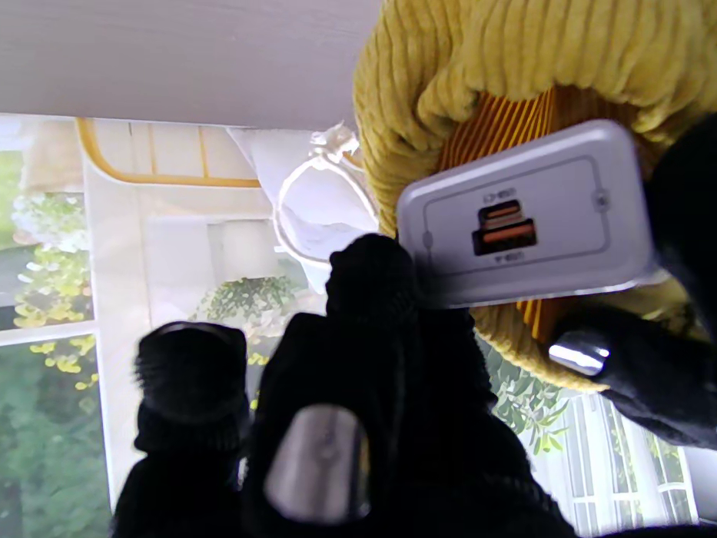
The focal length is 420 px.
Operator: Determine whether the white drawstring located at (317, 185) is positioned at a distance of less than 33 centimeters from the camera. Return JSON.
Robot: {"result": false}
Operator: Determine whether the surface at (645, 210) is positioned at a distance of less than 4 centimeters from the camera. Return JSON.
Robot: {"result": false}
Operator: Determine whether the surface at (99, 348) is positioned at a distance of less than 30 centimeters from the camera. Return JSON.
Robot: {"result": false}
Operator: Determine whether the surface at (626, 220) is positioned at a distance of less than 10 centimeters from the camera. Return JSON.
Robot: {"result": true}
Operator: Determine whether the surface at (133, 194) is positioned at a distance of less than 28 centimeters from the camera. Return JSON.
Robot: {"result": false}
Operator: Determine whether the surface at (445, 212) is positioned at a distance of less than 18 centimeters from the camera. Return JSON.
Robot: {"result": true}
